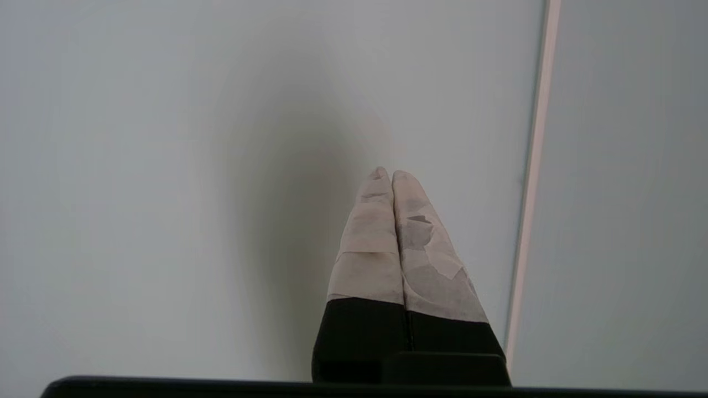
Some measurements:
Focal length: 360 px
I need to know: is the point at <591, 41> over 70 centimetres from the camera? no
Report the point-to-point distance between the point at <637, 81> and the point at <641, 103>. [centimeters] 2.5
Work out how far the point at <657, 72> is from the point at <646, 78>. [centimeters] 1.2
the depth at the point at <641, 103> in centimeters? 39.9
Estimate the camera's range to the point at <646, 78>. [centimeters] 39.1
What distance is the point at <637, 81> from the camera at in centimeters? 39.4
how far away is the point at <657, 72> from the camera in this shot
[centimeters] 38.7
